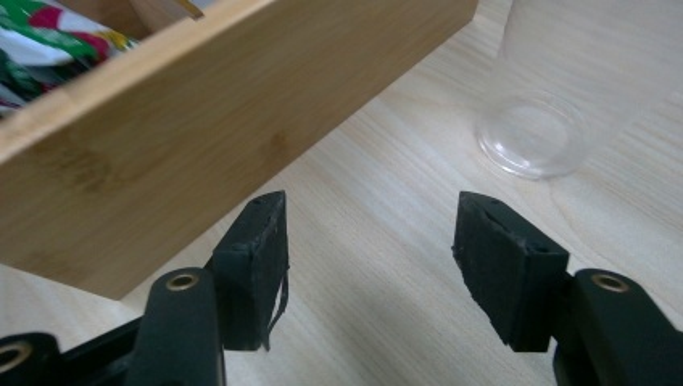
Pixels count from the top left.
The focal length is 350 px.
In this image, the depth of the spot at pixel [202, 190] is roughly 12.8 centimeters.
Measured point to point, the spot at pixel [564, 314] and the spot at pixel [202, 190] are 11.4 centimeters apart.
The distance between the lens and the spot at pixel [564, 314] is 6.6 centimeters.
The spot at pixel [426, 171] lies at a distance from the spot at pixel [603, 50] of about 7.4 centimeters.
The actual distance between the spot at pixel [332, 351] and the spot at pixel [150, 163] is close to 8.6 centimeters.
